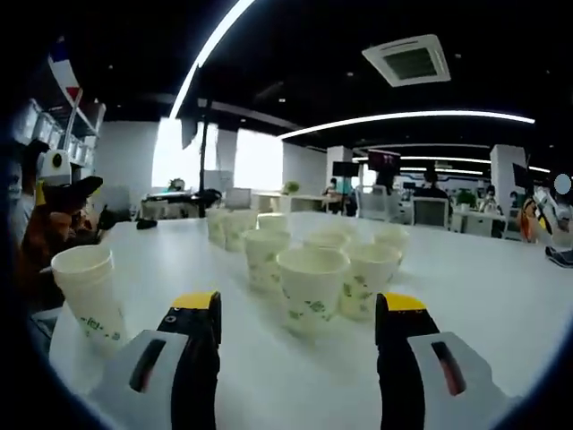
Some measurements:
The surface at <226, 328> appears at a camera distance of 0.5 ft.
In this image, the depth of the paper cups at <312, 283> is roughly 0.5 ft.
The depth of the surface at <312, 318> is 0.5 ft.
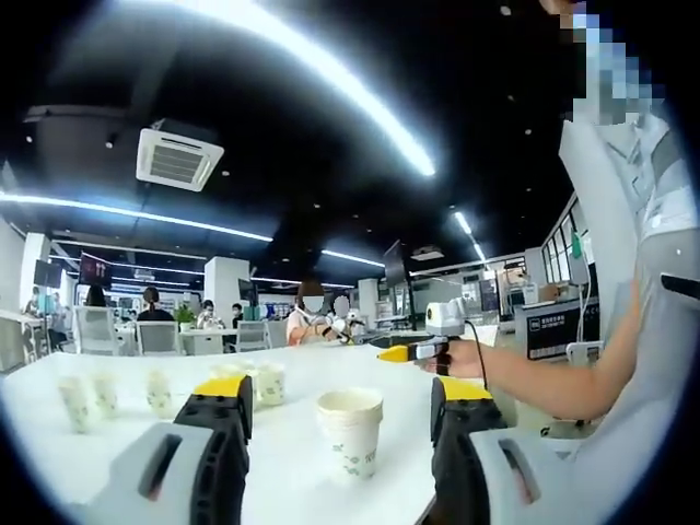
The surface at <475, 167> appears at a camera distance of 8.5 ft.
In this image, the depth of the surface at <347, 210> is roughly 12.2 ft.
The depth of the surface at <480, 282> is 18.4 ft.
